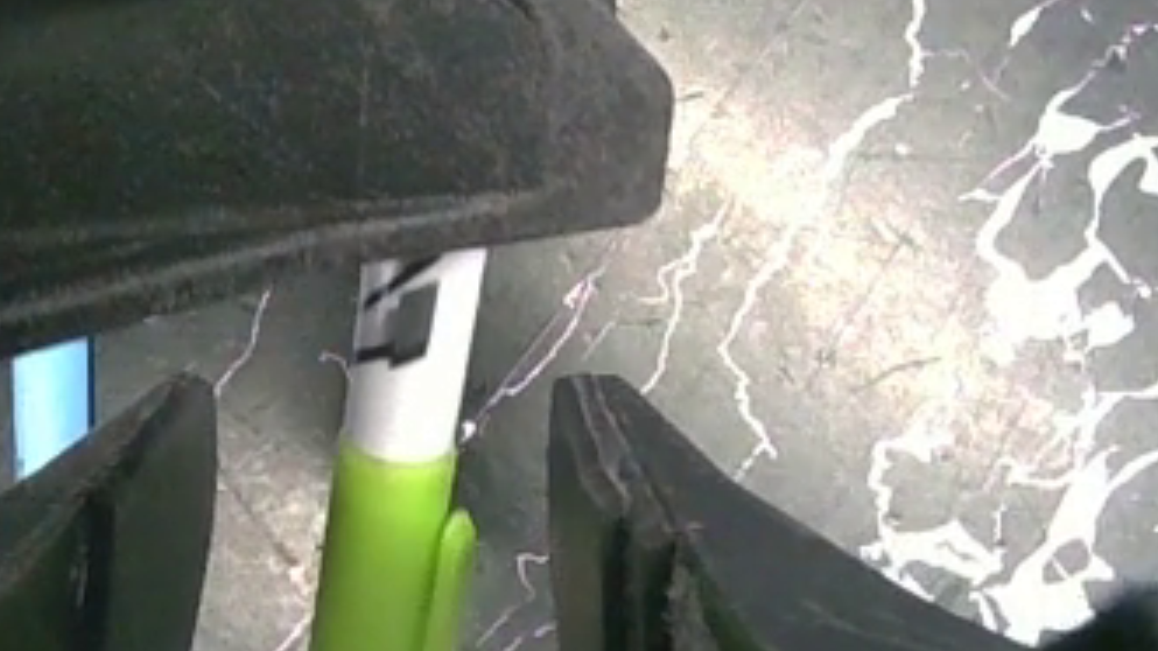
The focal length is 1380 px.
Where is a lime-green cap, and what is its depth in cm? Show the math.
Pixel: (400, 547)
Edges: (312, 623), (457, 645)
Size in pixels = √((457 − 312)² + (645 − 623)²) = 147 px
Actual size ≈ 1.4 cm
Distance from the camera = focal length × actual size ÷ size in pixels = 1380 × 1.4 ÷ 147 = 13.1 cm
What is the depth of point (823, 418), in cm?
23.7
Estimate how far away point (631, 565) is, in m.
0.090
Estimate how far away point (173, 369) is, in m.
0.242
